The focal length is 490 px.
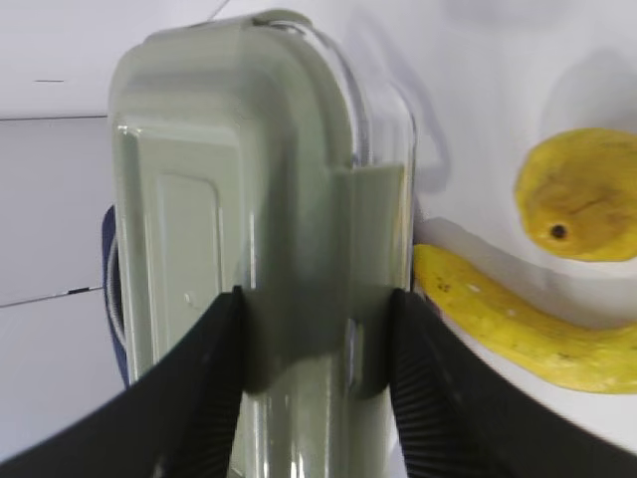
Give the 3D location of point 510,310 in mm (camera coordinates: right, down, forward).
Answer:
(112, 53, 291)

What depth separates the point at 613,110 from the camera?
25.4 centimetres

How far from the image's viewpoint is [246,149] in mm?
100

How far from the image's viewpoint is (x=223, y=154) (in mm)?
106

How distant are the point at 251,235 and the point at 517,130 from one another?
0.25 m

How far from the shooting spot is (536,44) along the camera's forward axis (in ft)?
0.93

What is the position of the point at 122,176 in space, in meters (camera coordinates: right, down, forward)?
(-0.055, -0.012, 0.138)

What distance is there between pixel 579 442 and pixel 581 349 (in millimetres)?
217

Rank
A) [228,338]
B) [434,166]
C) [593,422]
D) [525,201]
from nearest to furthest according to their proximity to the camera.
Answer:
[228,338] → [525,201] → [593,422] → [434,166]

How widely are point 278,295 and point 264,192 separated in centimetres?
2.2

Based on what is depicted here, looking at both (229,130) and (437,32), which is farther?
(437,32)

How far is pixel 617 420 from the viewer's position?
0.28 m

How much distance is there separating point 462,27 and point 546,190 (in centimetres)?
15.8

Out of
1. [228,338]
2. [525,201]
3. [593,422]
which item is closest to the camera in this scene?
[228,338]

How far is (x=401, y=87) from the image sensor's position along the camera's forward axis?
37.5cm

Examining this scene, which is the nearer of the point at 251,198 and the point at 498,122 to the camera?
the point at 251,198

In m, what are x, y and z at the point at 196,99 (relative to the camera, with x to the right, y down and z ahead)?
(-0.028, -0.027, 0.109)

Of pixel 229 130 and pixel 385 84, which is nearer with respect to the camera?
pixel 229 130

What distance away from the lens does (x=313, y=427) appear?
0.10m

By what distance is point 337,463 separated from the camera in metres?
0.11

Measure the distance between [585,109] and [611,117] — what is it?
0.01m

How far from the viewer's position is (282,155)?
0.10m

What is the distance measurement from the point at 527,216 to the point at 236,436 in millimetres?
155
